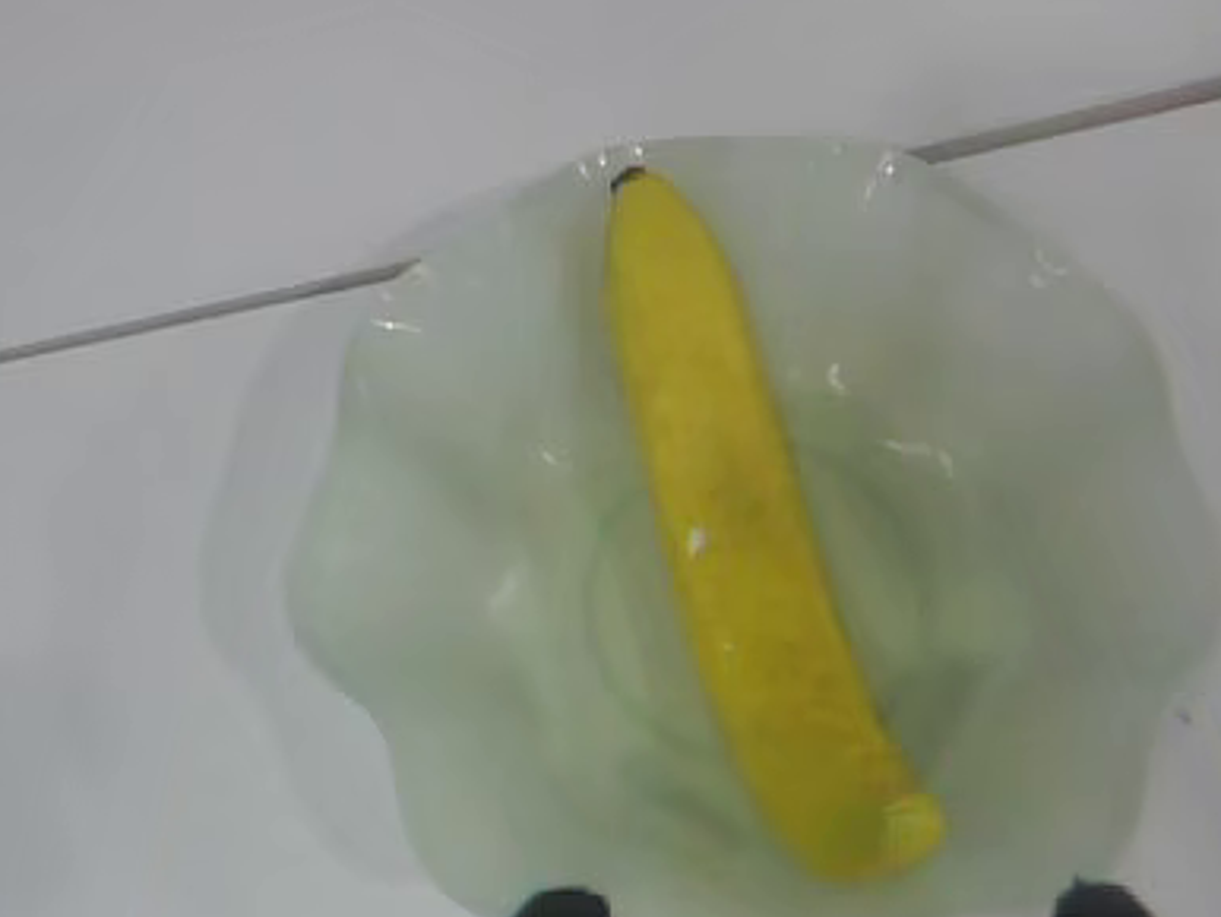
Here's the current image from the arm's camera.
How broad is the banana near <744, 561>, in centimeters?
~3.7 centimeters.
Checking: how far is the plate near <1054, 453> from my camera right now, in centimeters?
~41.0 centimeters.
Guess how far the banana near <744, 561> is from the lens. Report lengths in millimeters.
~382 millimeters.
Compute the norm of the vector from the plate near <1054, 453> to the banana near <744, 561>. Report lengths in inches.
~3.6 inches.
